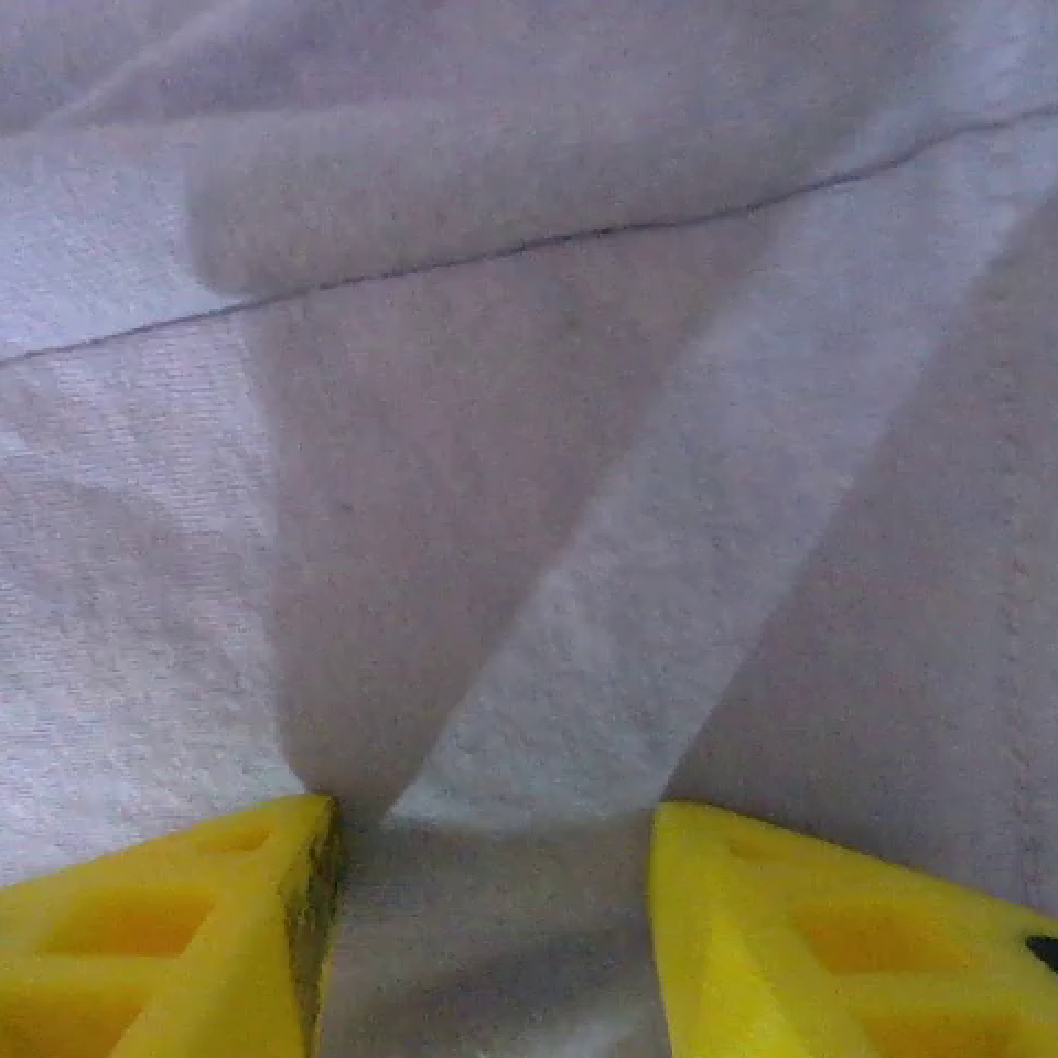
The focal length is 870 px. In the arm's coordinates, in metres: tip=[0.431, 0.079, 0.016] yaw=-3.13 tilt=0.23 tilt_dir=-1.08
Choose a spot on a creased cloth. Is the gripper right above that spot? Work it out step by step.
Creased cloth: pixel (499, 424)
Going straight down, the gripper lands at: (500, 834)
Gap right in the picture ≈ 0.001 m
Gap up in the picture ≈ 0.045 m
Picture right, in the arm's axes = (cos(yaw), sin(yaw)) = (cos(-3.13), sin(-3.13)) = (-1.000, -0.012)
Picture up, in the arm's axes = (-sin(yaw), cos(yaw)) = (0.012, -1.000)
Move = gap right × picture right + gap up × picture up = 0.001 × (-1.000, -0.012) + 0.045 × (0.012, -1.000) = (0.000, -0.045) m
New position = tip + move = (0.431, 0.079) + (0.000, -0.045) = (0.431, 0.034) m
Length of the move = √(0.000² + (-0.045)²) = 0.045 m
Lined up (within 0.02 m)? 0.045 ≥ 0.02, so no
